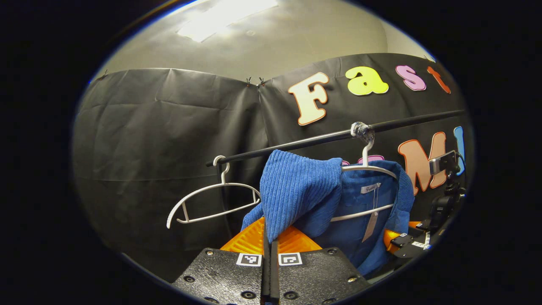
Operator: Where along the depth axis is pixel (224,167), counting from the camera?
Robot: 0.349 metres
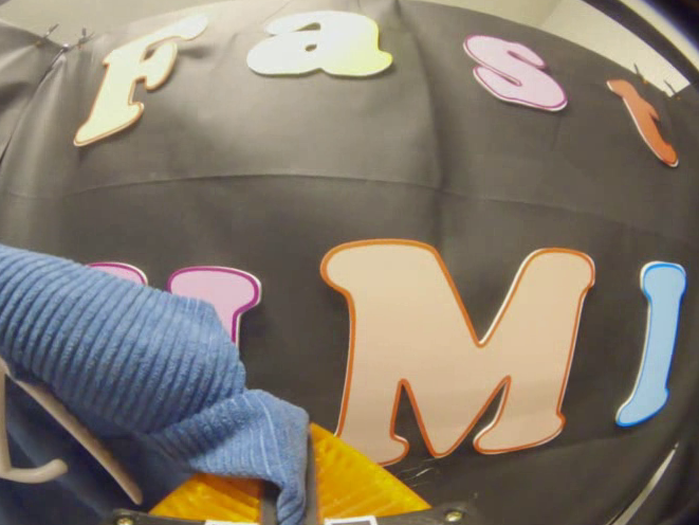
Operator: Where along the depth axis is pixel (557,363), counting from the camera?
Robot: 0.378 metres
